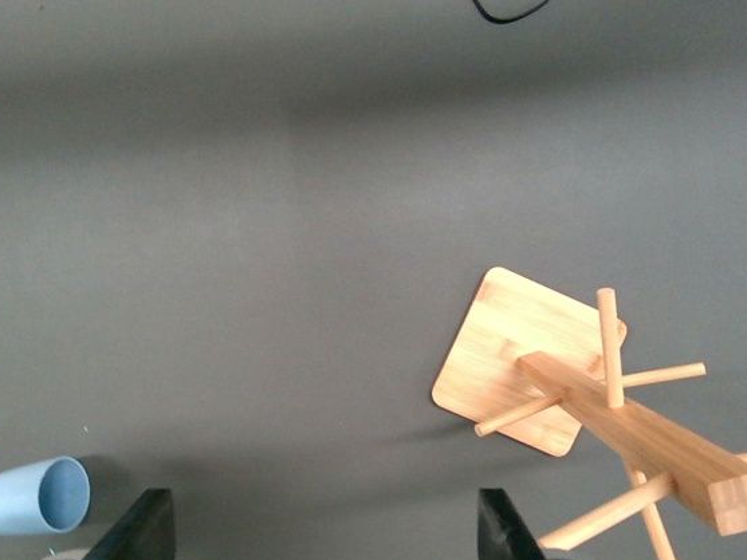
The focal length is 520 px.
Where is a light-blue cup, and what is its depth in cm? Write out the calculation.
Position in the image: (40, 496)
Edge pixels: (23, 466), (27, 534)
Span in pixels = sqrt((27 - 23)^2 + (534 - 466)^2) = 68 px
True span: about 6.7 cm
Distance = focal length * true span / span in pixels = 520 * 6.7 / 68 = 51.2 cm
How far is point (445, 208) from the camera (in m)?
0.556
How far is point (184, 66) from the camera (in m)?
0.561
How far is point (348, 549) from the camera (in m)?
0.590
